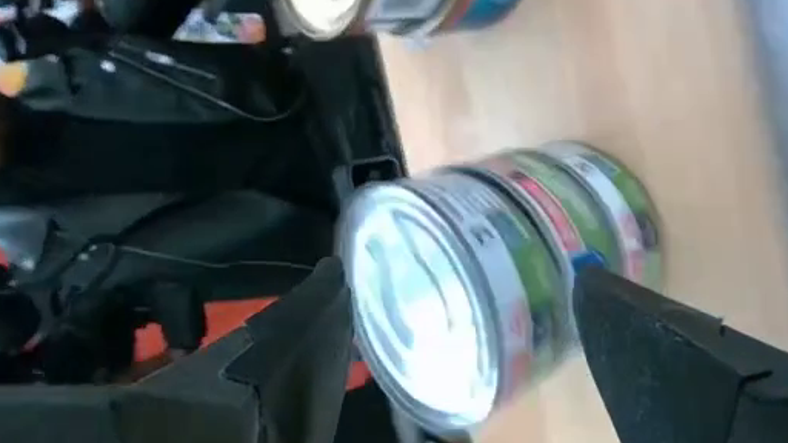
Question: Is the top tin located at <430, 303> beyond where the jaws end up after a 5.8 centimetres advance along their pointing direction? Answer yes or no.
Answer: No

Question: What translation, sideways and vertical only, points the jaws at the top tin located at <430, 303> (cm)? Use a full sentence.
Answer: To center the top tin located at <430, 303> on the tool axis, the gripper moves 0.7 centimetres left and 2.9 centimetres down.

